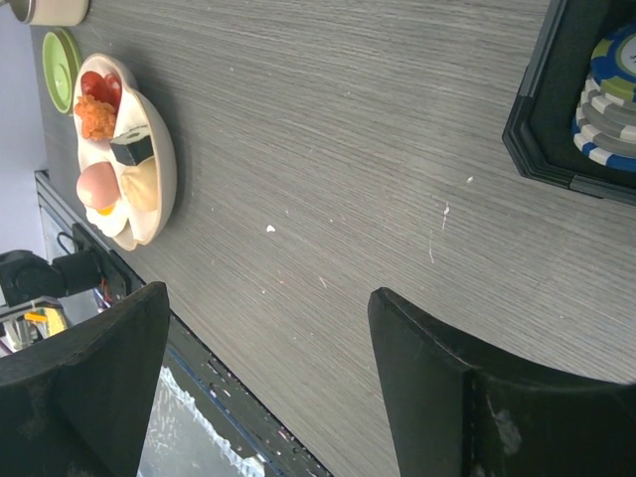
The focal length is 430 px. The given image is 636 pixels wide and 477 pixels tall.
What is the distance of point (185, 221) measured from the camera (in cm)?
44.8

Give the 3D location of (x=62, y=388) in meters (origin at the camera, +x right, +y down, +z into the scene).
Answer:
(-0.045, 0.026, 0.070)

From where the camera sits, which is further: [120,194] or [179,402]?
[179,402]

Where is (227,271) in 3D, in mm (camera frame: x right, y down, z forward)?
(-90, 33, 418)

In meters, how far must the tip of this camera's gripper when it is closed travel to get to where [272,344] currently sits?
0.262

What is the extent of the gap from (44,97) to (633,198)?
2.593 ft

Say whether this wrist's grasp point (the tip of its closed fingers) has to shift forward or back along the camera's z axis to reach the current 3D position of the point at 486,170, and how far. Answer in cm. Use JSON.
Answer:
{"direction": "forward", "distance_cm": 8.1}

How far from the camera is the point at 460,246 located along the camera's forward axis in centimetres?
24.9

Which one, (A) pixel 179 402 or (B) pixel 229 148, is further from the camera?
(A) pixel 179 402

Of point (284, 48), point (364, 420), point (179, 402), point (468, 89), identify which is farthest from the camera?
point (179, 402)

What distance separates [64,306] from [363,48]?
0.921 metres

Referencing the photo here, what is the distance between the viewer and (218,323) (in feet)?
1.492

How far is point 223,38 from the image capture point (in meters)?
0.338

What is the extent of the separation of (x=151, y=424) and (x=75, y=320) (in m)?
0.327

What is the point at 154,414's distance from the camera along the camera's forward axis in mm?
667

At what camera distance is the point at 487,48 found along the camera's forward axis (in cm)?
21.4

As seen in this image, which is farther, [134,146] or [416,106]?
[134,146]

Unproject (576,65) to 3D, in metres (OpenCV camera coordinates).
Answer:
(0.082, -0.055, 0.145)

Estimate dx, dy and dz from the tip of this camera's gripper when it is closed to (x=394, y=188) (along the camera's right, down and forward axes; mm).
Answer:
(63, -50, 120)

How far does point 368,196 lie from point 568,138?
141 mm

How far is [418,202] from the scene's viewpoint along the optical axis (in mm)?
259

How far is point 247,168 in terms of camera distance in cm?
35.8

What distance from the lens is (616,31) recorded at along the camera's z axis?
14.2 centimetres

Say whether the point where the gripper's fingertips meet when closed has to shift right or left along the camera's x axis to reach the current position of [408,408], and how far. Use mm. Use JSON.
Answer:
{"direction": "right", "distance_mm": 40}

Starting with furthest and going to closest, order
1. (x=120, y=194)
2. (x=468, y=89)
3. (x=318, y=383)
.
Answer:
(x=120, y=194), (x=318, y=383), (x=468, y=89)

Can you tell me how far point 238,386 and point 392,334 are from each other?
37.6 cm

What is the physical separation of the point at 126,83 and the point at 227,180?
13.8 cm
